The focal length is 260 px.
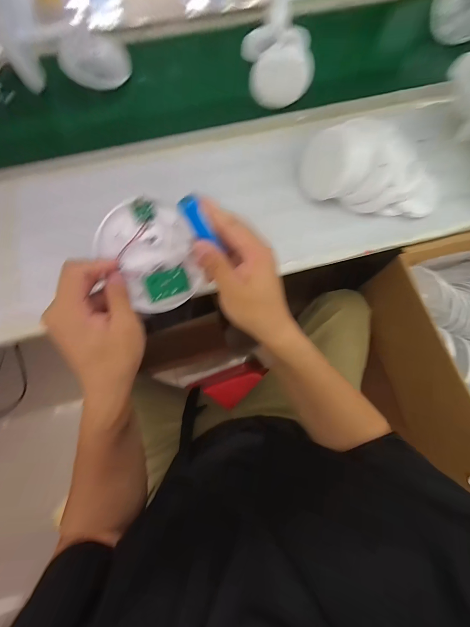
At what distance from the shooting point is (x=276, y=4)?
0.520 metres

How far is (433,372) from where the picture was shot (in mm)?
452

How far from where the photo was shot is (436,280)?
0.505 meters

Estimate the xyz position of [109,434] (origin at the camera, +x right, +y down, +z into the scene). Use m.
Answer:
(-0.125, 0.121, 0.263)

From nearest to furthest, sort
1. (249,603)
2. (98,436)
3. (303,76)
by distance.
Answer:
1. (249,603)
2. (98,436)
3. (303,76)

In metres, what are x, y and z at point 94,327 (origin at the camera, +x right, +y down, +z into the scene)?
(-0.117, 0.012, 0.219)

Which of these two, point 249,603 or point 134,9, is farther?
point 134,9

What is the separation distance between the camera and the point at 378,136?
1.347ft

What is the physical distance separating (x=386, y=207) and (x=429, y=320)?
21.6 centimetres

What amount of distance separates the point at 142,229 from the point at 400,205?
1.487 feet

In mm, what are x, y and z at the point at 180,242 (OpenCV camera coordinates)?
(-60, -77, 287)

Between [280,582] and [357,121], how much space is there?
0.588m

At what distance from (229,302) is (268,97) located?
524 millimetres

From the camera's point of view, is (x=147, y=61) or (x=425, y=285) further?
(x=147, y=61)

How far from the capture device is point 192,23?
23.16 inches

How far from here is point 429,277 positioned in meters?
0.512

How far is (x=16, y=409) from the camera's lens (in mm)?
1181

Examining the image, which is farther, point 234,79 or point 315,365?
point 234,79

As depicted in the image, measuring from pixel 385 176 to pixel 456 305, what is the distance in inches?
10.96

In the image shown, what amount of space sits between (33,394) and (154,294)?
131.3 cm

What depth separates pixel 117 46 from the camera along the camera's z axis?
1.801 feet

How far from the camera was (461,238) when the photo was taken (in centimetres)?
51.4

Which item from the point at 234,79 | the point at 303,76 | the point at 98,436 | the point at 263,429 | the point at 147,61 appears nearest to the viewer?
the point at 98,436
